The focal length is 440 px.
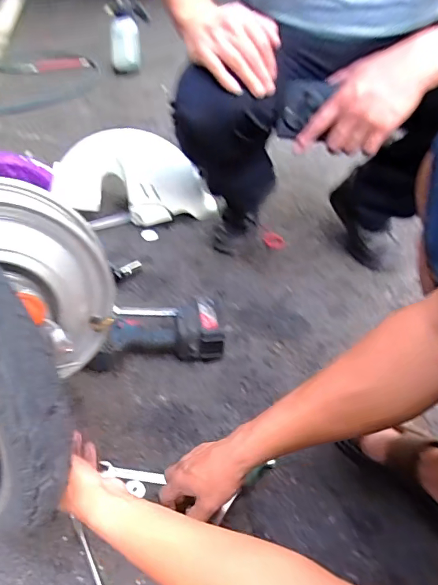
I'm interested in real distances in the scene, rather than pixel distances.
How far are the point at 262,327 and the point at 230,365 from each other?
11.8 centimetres

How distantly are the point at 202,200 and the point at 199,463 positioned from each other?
0.807 m

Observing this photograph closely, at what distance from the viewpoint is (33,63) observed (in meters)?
2.034

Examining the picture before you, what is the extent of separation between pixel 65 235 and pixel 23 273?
5.9 centimetres

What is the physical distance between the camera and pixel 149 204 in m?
1.087

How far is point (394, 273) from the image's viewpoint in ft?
3.417

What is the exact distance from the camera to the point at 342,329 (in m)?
0.895

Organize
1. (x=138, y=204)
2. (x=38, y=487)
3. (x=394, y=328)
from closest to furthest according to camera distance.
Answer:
(x=38, y=487) < (x=394, y=328) < (x=138, y=204)

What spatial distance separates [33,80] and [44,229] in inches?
76.25

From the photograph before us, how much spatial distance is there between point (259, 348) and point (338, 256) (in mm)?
341

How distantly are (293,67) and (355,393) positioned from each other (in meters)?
0.657

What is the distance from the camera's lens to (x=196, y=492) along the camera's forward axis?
0.486 metres

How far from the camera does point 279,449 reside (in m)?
0.466

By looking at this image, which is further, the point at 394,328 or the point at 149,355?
the point at 149,355

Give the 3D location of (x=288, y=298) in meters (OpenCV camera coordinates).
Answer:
(0.134, 0.026, 0.967)

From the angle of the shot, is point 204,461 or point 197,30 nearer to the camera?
point 204,461

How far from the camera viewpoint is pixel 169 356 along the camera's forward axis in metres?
0.787

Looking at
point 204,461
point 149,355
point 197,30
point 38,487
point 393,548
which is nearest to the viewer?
point 38,487

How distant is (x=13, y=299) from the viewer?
0.294 meters

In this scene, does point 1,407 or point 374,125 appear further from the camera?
point 374,125

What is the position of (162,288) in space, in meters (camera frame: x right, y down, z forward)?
(-0.131, 0.002, 0.943)

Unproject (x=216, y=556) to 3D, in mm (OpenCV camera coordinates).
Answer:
(-3, 195, 302)

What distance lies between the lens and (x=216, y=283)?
96.9cm
